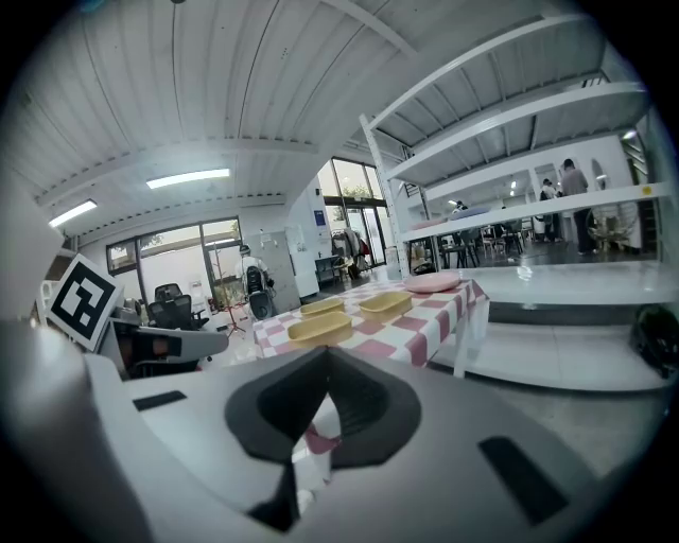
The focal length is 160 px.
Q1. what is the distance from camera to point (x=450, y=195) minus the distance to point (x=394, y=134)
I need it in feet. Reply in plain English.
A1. The gap is 11.4 feet.

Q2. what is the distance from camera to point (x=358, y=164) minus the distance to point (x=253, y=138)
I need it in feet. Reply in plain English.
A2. The gap is 12.1 feet.

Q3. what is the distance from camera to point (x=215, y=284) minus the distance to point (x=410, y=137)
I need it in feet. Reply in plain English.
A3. The gap is 6.1 feet.

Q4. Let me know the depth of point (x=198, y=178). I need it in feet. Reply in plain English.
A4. About 5.1 feet from the camera.

